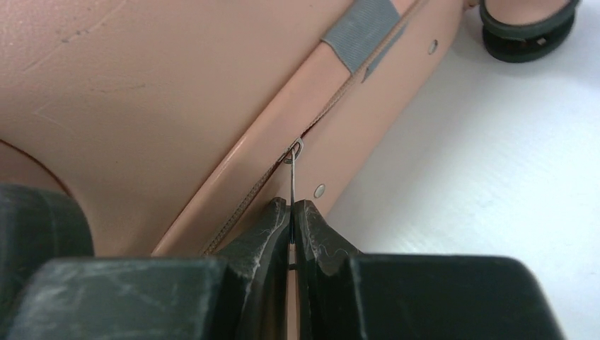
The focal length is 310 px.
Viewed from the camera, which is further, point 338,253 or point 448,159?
point 448,159

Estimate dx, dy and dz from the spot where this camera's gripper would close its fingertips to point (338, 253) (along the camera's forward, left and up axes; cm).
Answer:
(-6.8, -1.4, -0.4)

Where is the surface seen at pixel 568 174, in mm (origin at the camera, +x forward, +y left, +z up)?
(184, -164, -3)

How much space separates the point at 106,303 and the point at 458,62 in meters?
0.279

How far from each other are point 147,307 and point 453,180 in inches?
8.51

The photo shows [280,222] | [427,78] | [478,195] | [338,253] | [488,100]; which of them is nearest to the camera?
[338,253]

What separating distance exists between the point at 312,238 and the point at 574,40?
253 mm

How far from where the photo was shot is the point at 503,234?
18.4 cm

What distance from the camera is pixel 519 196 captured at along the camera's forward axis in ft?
0.620

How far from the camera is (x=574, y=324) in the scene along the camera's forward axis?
0.156 meters

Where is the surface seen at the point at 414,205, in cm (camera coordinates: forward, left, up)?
(21.2, -8.1, -2.5)

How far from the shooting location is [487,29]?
231 mm

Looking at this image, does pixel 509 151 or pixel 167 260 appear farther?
pixel 509 151

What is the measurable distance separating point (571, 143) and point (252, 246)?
8.44 inches

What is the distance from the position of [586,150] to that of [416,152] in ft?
0.321

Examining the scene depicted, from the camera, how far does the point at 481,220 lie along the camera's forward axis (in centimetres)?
19.2

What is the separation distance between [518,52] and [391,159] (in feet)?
0.390

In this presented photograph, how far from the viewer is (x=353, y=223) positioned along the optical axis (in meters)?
0.224

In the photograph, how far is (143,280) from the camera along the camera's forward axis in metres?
0.032

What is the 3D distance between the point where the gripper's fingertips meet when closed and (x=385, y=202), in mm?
98

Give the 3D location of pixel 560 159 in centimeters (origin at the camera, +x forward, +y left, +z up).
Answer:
(18.8, -16.4, 0.6)

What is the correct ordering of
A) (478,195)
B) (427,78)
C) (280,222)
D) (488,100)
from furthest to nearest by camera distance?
(427,78) > (488,100) > (478,195) > (280,222)

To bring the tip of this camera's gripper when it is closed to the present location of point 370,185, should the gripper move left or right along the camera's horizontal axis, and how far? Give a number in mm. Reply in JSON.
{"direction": "right", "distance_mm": 58}

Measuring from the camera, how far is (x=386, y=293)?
0.102ft

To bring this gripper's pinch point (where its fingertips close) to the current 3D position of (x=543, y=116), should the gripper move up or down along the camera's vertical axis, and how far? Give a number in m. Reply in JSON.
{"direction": "up", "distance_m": 0.054}

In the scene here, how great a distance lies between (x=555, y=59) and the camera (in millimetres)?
216
